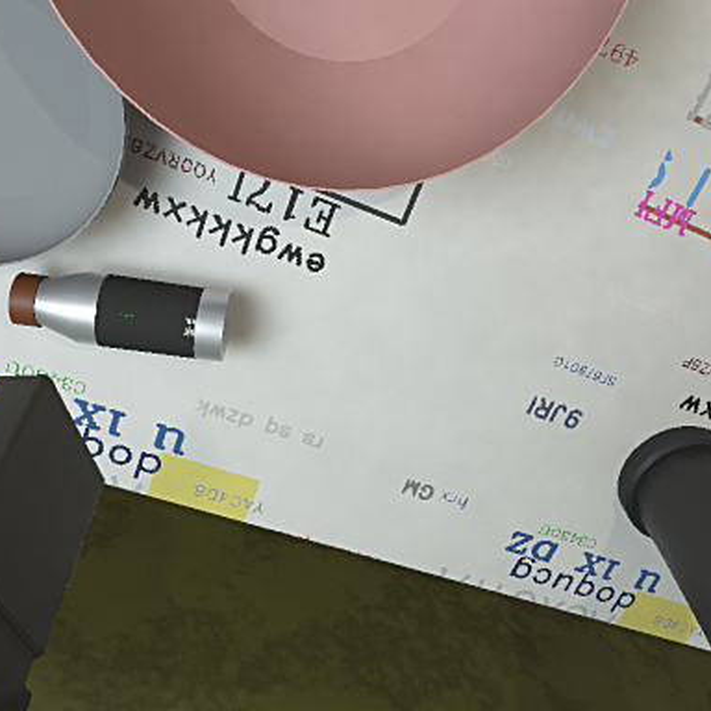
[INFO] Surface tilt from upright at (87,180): 53 degrees
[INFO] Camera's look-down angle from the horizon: 65 degrees
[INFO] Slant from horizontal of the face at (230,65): 52 degrees
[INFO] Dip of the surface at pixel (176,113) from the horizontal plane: 82 degrees
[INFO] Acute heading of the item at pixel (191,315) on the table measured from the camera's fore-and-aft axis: 79 degrees
